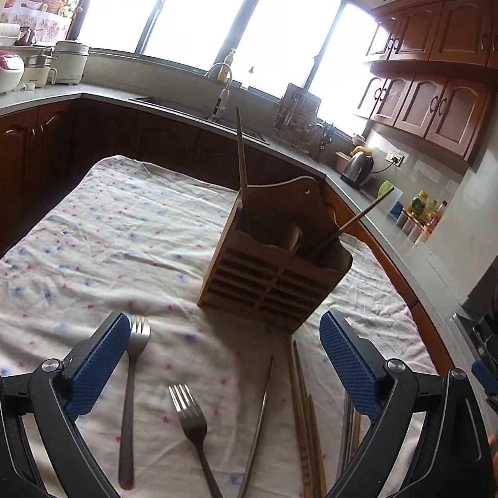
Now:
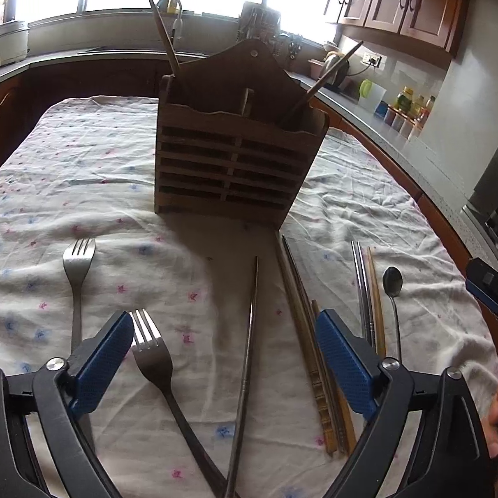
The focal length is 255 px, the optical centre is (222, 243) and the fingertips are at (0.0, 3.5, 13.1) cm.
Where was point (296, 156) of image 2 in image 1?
[320, 286]
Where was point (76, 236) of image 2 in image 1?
[130, 311]
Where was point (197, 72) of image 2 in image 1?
[258, 198]
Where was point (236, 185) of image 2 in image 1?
[269, 299]
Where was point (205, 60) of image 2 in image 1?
[266, 188]
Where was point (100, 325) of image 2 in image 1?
[150, 391]
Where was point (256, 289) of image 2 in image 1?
[269, 381]
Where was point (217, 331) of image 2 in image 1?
[239, 410]
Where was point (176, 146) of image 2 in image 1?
[232, 263]
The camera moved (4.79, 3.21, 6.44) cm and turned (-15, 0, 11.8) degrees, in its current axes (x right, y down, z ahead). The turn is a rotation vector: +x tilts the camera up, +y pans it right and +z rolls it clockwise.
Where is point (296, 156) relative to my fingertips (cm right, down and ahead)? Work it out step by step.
Match in image 1: (320, 286)
Lens distortion: too large to triangulate
Estimated depth ≈ 21.7 cm
Right of the camera ≈ 6.8 cm
Down from the camera ≈ -7.9 cm
Offset = (right, down, depth) - fingertips = (6.8, -7.9, 21.7) - (0.0, 3.5, 13.1) = (6.8, -11.4, 8.6) cm
Between the fingers? no
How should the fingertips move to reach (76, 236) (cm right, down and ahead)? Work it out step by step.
Match in image 1: (130, 311)
Lens distortion: too large to triangulate
Estimated depth ≈ 21.5 cm
Right of the camera ≈ -13.9 cm
Down from the camera ≈ -0.7 cm
Offset = (right, down, depth) - fingertips = (-13.9, -0.7, 21.5) - (0.0, 3.5, 13.1) = (-13.9, -4.2, 8.4) cm
Between the fingers? no
